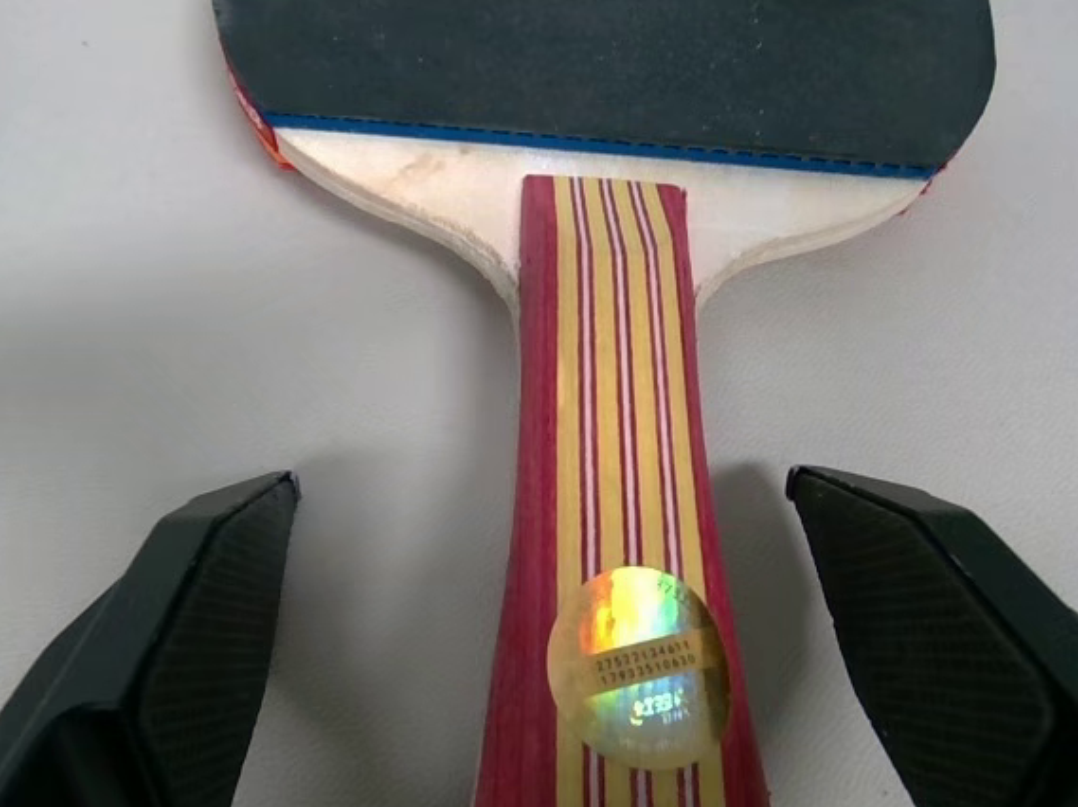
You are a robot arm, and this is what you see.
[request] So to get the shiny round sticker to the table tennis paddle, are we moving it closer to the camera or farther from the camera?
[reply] farther
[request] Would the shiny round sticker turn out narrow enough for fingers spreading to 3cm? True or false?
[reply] true
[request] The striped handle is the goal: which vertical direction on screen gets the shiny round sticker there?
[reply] up
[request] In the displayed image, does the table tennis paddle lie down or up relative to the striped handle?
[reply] up
